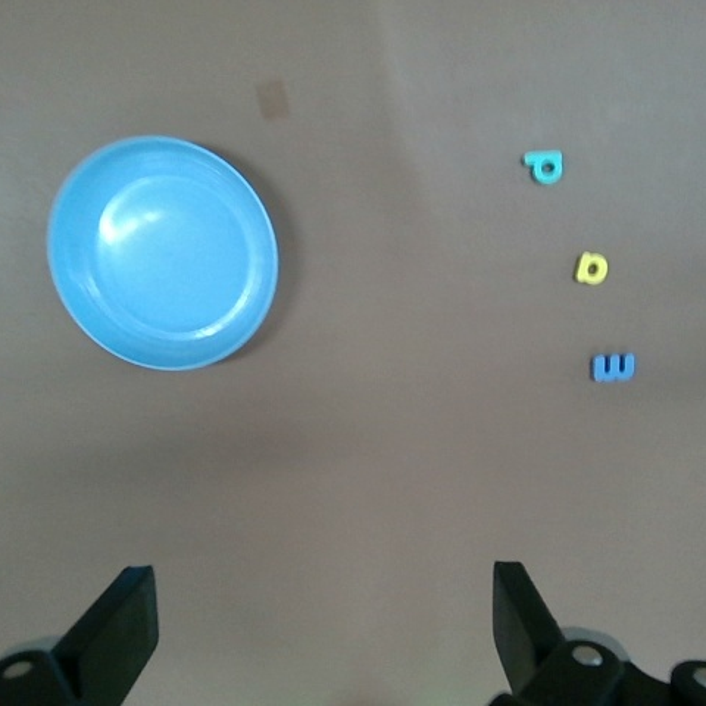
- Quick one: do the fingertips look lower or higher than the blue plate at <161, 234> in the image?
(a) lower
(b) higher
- a
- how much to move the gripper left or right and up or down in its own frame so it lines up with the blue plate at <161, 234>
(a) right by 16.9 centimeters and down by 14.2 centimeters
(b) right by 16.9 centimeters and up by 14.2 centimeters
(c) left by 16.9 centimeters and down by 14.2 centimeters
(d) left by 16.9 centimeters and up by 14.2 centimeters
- d
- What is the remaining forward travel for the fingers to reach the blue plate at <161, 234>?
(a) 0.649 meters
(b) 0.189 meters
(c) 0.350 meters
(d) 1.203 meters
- c
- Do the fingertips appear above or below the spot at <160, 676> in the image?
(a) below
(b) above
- b
